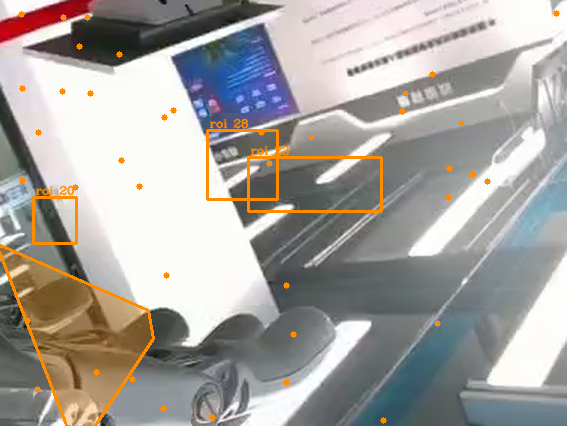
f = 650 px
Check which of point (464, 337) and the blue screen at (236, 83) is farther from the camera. The blue screen at (236, 83).
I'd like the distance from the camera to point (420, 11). About 6.23 metres.
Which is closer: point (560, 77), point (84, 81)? Point (84, 81).
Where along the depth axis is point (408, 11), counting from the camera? About 6.26 metres.
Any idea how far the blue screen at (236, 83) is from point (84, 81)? About 3.31 metres.
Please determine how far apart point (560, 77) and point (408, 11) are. About 2.09 metres.
